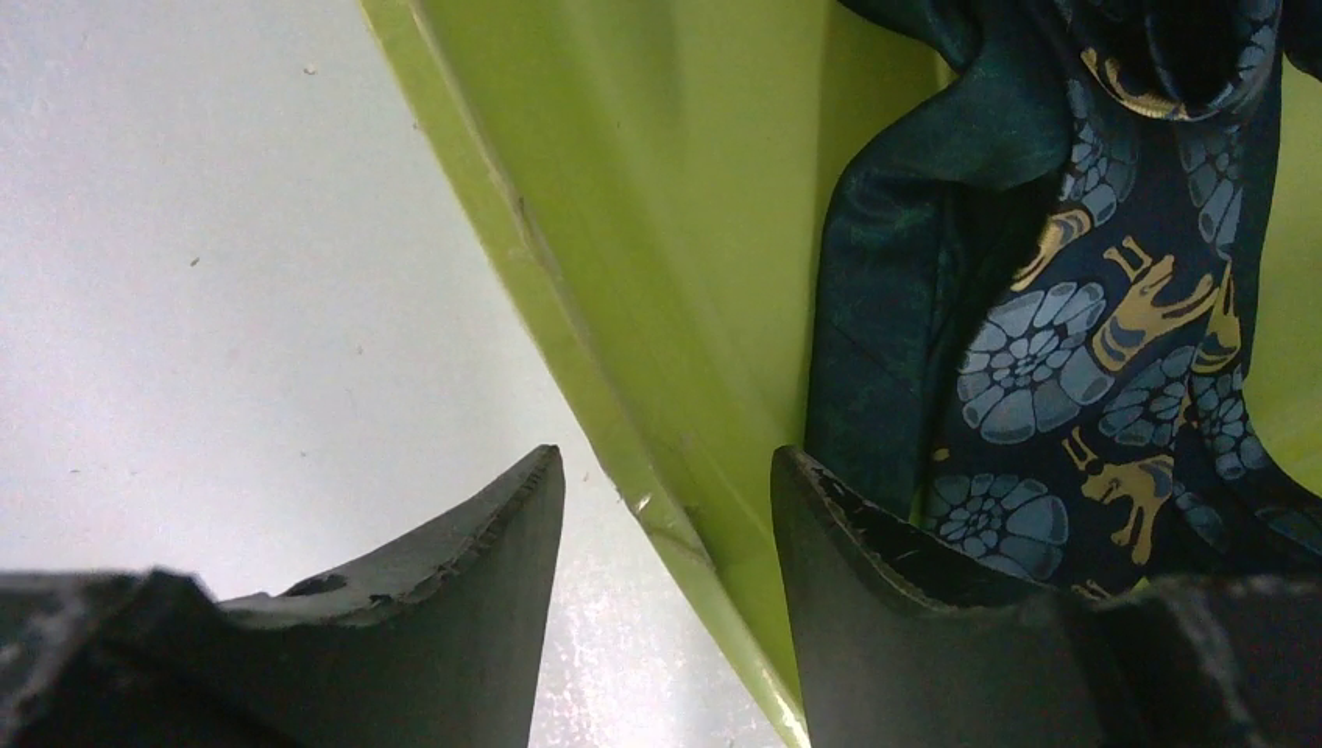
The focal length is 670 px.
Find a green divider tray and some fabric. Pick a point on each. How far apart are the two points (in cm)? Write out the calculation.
Green divider tray: at (644, 125), depth ~ 17.5 cm
Fabric: at (1048, 211), depth ~ 15.5 cm
Difference across the image ~ 9.8 cm
Depth difference = 17.5 - 15.5 = 2.0 cm
Total distance = sqrt(difference across the image**2 + depth difference**2) = sqrt(9.8**2 + 2.0**2) = 10.0 cm
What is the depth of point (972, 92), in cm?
13.9
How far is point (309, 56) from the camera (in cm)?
16.6
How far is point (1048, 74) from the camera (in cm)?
14.1
